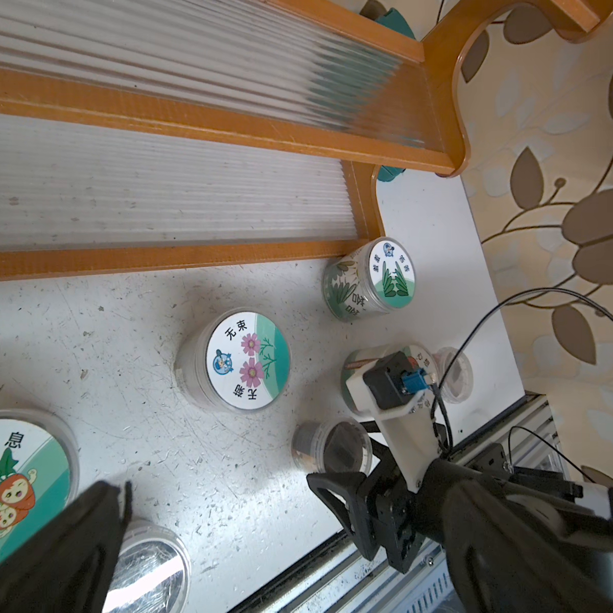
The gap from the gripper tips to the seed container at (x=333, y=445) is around 27.0 cm.
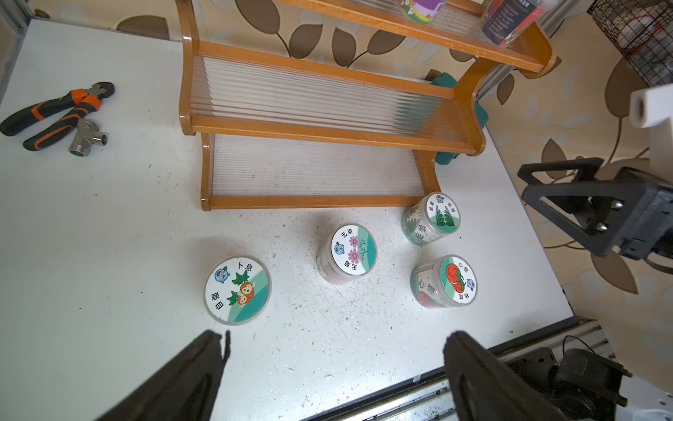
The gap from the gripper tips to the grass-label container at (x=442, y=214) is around 41.6 cm.
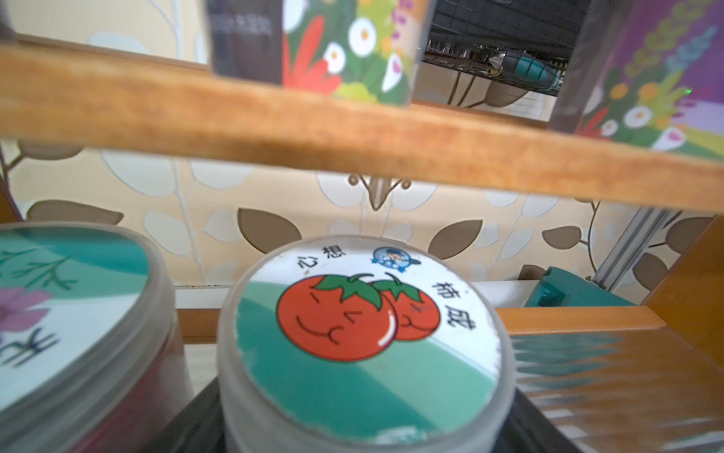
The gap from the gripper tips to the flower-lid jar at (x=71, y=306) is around 8.6 cm.
